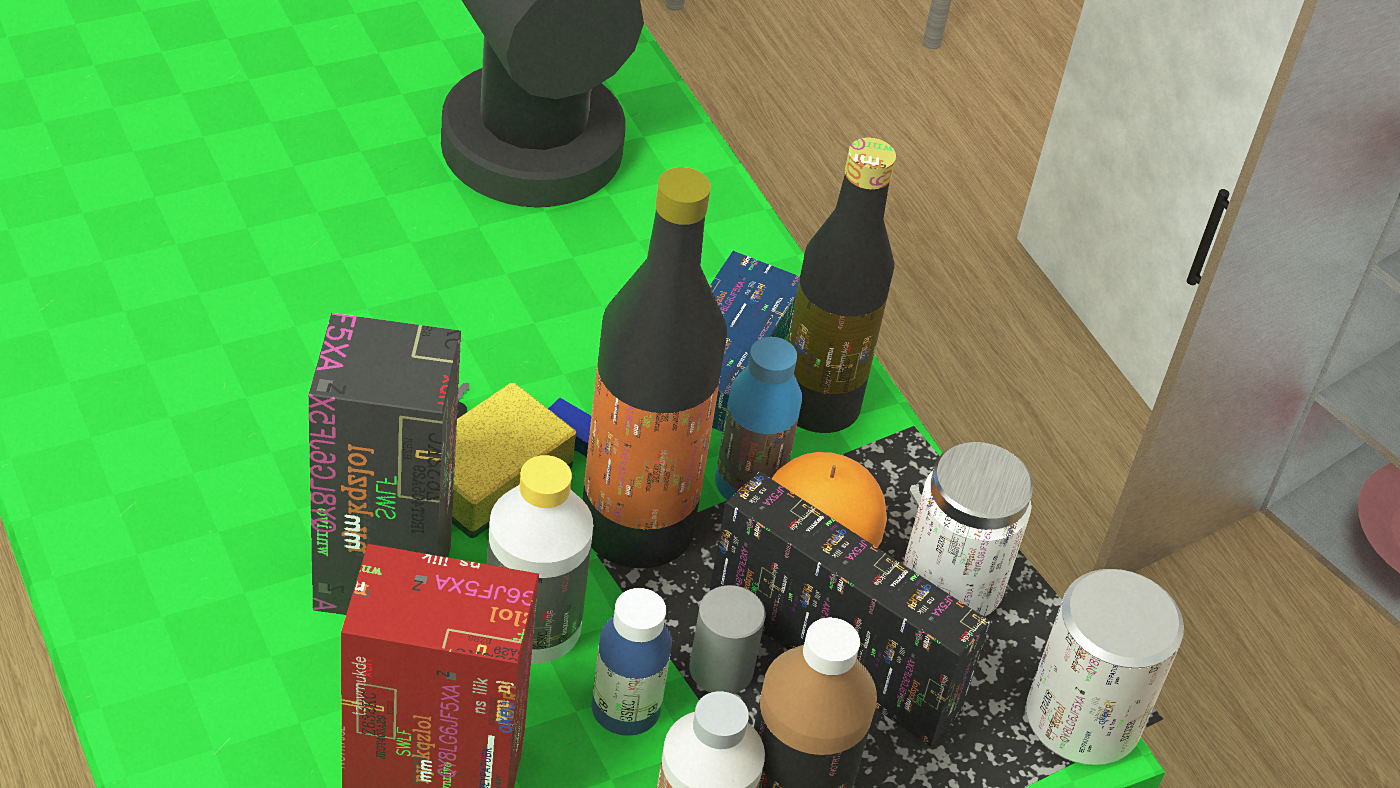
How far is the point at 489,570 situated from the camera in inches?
50.26

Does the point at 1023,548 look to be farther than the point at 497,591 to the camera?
Yes

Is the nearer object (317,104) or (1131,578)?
(1131,578)

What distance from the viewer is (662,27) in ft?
10.962

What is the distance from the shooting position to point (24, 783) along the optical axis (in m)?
2.376

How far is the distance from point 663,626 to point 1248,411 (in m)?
1.395

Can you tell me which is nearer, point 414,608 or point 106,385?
point 414,608

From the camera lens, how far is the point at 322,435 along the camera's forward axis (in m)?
1.335

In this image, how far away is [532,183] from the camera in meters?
1.710

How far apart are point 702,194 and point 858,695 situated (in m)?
0.295

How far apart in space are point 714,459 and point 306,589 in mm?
294

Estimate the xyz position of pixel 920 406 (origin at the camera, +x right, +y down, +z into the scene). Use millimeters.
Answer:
(274, 16, 2881)

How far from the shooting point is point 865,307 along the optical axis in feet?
4.993

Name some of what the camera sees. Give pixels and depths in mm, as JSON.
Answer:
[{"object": "bottle", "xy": [632, 664], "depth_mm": 1367}, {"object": "jar", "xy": [971, 523], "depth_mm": 1432}]

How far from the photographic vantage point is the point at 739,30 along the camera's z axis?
335.6 centimetres

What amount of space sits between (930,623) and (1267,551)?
4.924ft

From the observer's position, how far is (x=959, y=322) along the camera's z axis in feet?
9.812

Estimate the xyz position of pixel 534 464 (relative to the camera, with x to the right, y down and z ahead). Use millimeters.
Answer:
(-98, 42, 1368)
